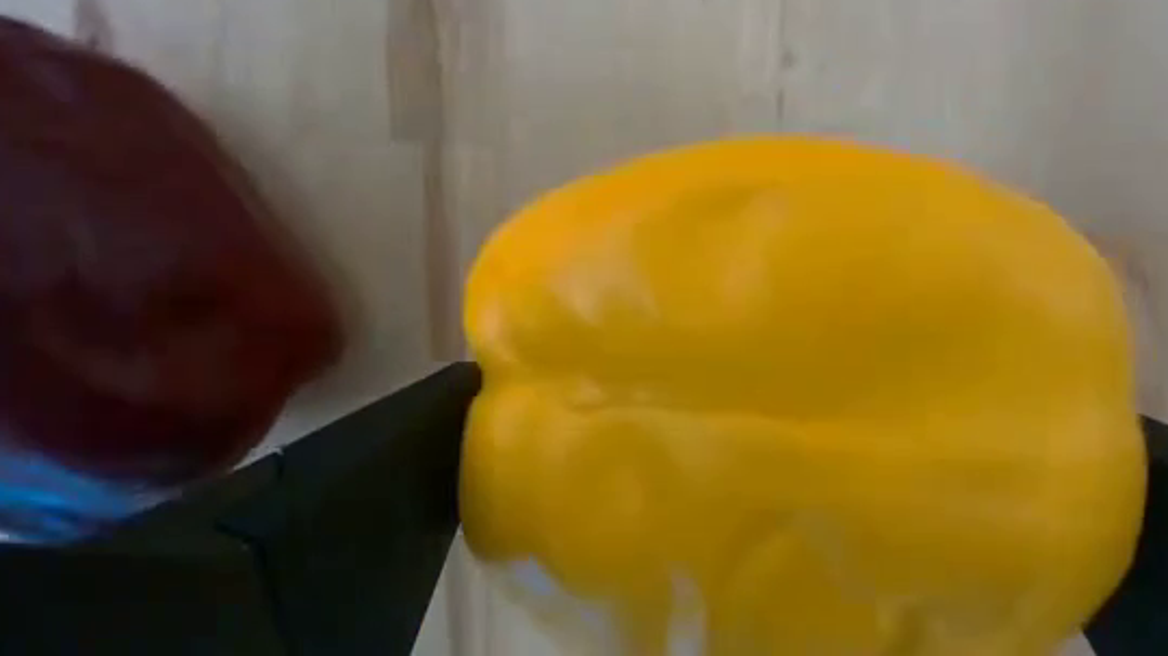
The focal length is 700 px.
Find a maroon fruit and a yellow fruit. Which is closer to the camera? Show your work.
Maroon fruit: pixel (126, 267), depth ≈ 9.7 cm
Yellow fruit: pixel (798, 397), depth ≈ 6.8 cm
Compare the depths: 6.8 < 9.7
Closer to the camera: yellow fruit
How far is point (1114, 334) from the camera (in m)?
0.069
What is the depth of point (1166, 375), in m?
0.130
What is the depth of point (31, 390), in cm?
8.9
